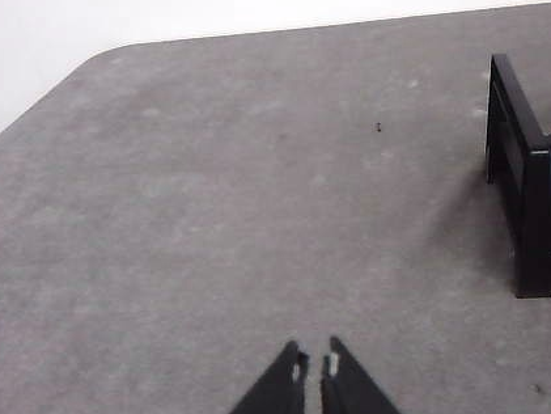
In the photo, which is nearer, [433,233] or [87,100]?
[433,233]

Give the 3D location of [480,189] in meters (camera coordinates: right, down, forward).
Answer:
(0.128, -0.011, 0.364)

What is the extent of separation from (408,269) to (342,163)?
0.13 meters

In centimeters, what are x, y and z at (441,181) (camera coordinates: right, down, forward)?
(10.7, -1.7, 37.8)

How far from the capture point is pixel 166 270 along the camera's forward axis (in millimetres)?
348

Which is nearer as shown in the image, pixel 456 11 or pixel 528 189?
pixel 528 189

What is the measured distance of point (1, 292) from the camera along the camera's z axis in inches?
14.09

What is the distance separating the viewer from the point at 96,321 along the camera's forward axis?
0.32 m

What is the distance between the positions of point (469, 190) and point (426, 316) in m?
0.12

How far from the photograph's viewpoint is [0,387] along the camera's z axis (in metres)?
0.29

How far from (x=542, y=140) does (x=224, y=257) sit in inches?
7.26

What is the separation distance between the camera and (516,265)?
0.28 m

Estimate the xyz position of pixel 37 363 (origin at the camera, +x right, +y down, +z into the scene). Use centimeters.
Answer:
(-11.7, 7.7, 30.2)

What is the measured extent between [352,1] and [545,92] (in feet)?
0.96

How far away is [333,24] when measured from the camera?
27.61 inches

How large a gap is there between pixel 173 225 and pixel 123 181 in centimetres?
8.5

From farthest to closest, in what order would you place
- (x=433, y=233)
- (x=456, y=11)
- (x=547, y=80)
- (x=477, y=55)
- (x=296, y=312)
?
(x=456, y=11), (x=477, y=55), (x=547, y=80), (x=433, y=233), (x=296, y=312)

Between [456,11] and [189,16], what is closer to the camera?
[456,11]

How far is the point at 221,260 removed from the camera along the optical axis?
1.138 feet

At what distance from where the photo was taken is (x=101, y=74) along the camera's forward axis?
69.0cm

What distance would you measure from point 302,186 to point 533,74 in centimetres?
24.2

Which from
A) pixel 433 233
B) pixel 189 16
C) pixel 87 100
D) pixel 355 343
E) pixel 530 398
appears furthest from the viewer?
pixel 189 16

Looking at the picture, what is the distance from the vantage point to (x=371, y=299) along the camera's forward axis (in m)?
0.30
